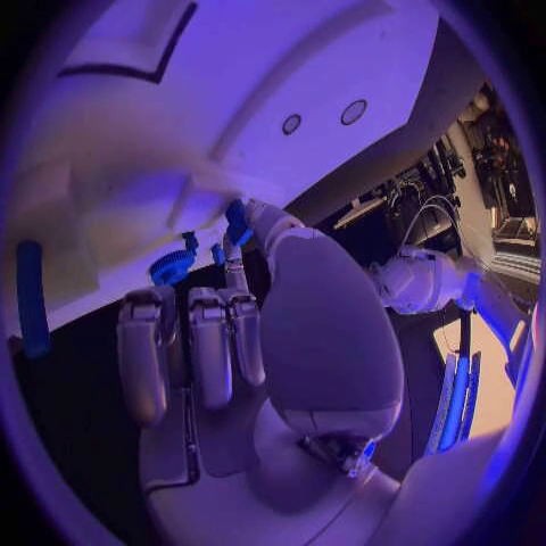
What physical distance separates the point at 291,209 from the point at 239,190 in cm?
15.5

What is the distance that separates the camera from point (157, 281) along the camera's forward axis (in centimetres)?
16.4

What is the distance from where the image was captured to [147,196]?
0.068m

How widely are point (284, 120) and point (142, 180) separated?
8.0cm

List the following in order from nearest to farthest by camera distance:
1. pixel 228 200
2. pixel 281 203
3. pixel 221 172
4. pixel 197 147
pixel 197 147, pixel 221 172, pixel 228 200, pixel 281 203

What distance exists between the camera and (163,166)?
2.36 inches

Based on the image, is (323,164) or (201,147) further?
(323,164)

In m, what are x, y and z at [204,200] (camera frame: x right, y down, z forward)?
(-0.048, -0.042, 0.101)

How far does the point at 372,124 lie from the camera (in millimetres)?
97

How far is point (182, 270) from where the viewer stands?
175mm

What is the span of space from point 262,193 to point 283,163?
37mm

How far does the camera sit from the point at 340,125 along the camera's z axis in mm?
89

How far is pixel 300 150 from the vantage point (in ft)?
0.341

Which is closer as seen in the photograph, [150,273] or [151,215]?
[151,215]

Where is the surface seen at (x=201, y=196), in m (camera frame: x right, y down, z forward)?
(-0.047, -0.042, 0.095)

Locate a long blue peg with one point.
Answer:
[31,298]

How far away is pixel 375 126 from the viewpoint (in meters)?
0.102
